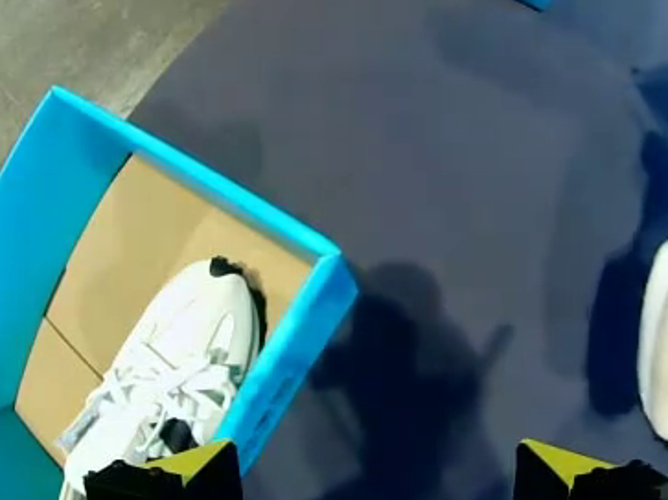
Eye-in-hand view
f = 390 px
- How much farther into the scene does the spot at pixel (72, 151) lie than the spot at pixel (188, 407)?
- 5.6 cm
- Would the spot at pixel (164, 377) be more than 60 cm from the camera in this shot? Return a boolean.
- false
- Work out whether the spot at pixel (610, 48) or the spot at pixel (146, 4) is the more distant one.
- the spot at pixel (146, 4)
